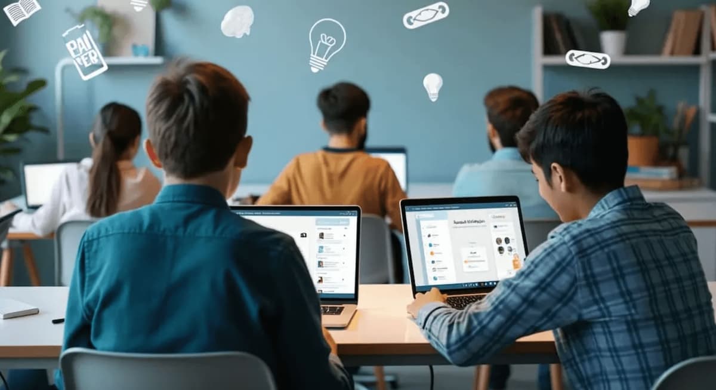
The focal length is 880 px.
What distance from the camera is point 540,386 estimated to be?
343 cm

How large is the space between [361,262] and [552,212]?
0.70 m

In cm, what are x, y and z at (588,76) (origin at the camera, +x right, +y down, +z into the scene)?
(128, -66, 491)

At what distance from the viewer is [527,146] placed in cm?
183

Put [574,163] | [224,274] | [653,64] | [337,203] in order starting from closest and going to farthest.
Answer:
[224,274] → [574,163] → [337,203] → [653,64]

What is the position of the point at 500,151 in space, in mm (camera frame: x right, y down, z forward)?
(507, -153, 3150)

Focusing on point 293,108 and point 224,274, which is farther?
point 293,108

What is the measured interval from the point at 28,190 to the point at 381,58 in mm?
1993

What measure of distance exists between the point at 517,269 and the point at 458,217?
20cm

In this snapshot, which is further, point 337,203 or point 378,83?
point 378,83

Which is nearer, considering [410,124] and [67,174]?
[67,174]

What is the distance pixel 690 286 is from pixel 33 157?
13.9 feet

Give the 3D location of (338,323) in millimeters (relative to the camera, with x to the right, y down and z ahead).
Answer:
(-45, 294, 2029)

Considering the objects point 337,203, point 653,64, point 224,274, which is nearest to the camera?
point 224,274

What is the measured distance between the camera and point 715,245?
153 inches

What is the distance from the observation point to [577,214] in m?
1.76

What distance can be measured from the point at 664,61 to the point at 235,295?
388 cm

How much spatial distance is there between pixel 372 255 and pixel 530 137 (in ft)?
4.65

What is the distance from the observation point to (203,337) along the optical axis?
1.38 m

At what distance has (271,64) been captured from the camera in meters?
4.98

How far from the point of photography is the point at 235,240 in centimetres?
136

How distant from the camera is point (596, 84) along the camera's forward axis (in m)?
4.92

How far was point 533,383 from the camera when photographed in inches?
140
